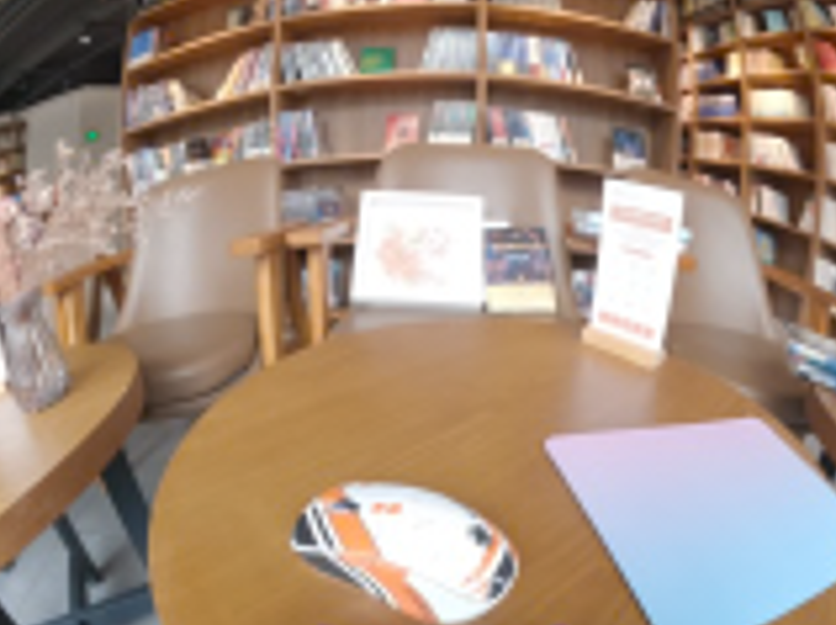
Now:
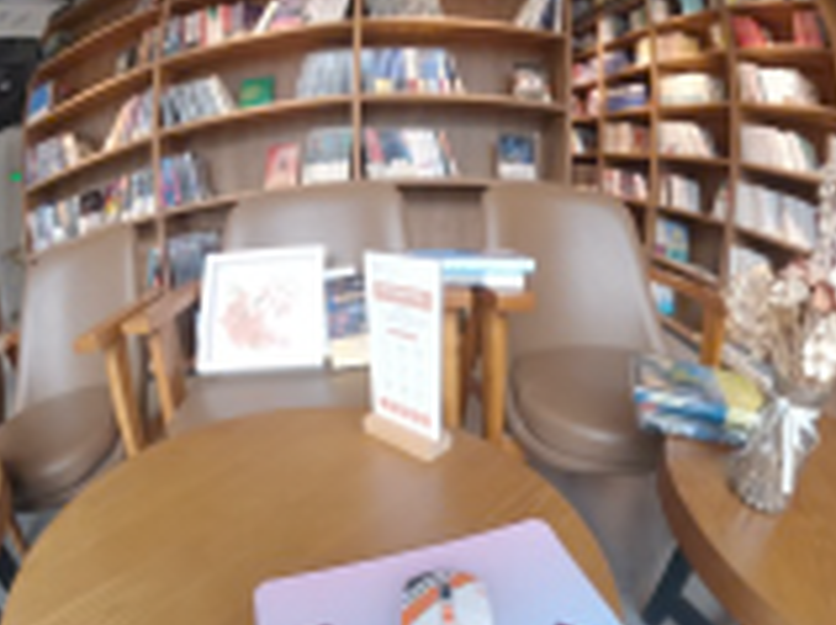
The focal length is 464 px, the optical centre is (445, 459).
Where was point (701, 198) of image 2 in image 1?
[788, 210]
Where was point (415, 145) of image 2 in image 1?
[537, 127]
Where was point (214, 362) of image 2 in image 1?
[367, 291]
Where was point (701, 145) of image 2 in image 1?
[789, 158]
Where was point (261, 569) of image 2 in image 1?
[539, 427]
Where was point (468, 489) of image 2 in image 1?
[692, 392]
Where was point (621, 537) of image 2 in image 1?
hidden
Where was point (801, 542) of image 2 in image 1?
out of view
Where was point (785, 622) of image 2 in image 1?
out of view
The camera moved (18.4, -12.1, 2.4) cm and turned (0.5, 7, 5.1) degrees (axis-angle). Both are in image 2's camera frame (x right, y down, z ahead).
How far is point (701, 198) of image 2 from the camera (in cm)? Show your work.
Same point in image 1: (788, 210)
Lens distortion: too large to triangulate
Estimated depth ≈ 216.5 cm
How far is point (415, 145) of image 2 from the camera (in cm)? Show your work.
Same point in image 1: (537, 127)
Lens distortion: too large to triangulate
Estimated depth ≈ 150.6 cm
